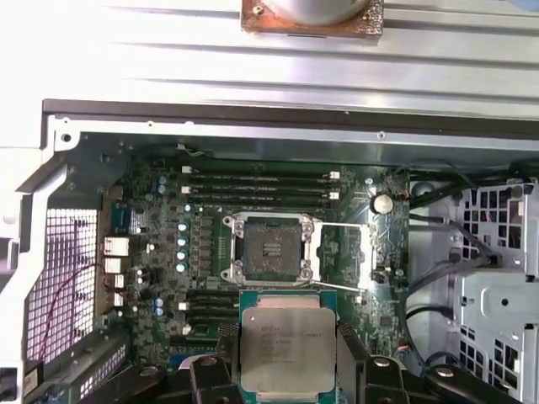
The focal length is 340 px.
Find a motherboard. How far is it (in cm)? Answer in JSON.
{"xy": [221, 227], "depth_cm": 34.5}
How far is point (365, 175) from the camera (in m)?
0.350
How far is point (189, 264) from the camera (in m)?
0.343
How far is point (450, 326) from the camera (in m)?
0.361
